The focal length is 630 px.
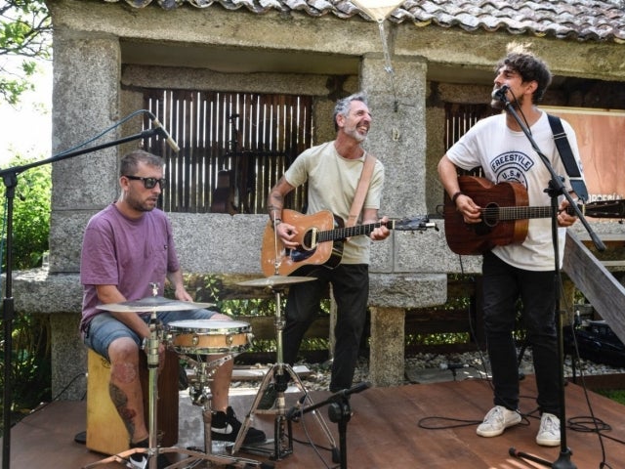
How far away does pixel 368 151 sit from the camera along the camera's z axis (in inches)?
238

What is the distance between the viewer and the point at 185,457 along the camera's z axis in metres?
3.79

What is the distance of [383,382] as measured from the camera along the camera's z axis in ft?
20.6

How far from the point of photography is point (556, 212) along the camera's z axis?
3.25 metres

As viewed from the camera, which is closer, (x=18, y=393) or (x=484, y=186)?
(x=484, y=186)

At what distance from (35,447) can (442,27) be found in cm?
483

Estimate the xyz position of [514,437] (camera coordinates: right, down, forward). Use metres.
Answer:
(1.31, 1.32, 4.07)

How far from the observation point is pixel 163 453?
373cm

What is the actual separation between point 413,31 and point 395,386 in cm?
335

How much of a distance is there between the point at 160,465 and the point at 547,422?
7.71 feet

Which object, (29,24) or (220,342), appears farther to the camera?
(29,24)

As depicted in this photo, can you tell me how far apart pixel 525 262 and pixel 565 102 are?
16.1ft

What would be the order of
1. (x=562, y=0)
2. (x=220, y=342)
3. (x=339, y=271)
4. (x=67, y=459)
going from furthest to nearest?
1. (x=562, y=0)
2. (x=339, y=271)
3. (x=67, y=459)
4. (x=220, y=342)

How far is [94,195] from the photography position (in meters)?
5.51

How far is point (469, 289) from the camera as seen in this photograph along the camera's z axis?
351 inches

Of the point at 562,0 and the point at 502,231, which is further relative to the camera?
the point at 562,0

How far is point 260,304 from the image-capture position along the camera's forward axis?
9068mm

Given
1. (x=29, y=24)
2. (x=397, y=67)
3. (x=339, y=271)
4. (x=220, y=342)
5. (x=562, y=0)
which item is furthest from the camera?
(x=29, y=24)

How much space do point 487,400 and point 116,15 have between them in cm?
450

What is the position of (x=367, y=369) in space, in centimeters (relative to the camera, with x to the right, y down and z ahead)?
(70, 172, 802)

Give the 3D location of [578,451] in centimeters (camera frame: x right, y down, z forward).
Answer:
(163, 133, 382)

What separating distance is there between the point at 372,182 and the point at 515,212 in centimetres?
115

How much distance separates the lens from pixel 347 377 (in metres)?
4.55
